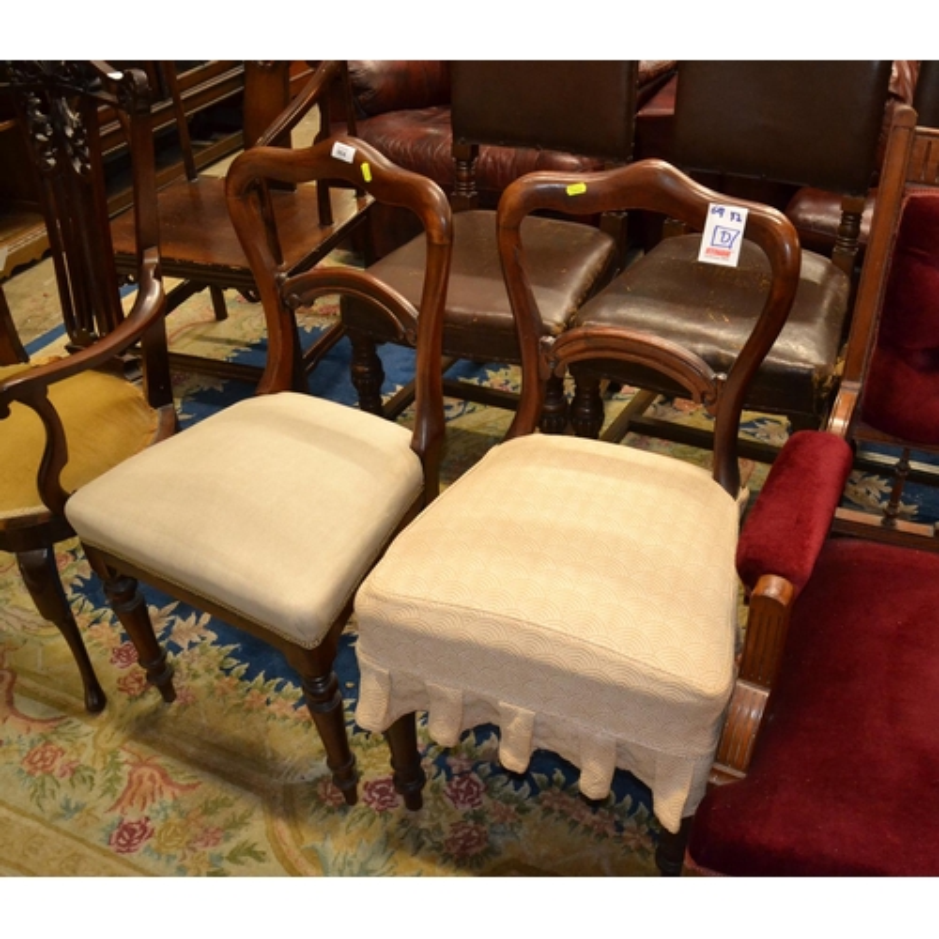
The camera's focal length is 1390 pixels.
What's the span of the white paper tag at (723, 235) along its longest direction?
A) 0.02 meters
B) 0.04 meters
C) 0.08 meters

C

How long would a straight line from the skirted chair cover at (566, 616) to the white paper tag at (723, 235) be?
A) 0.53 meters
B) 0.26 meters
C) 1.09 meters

A

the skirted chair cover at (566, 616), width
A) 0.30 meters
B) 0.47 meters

B

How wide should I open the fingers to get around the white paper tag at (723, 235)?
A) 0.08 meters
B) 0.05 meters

B

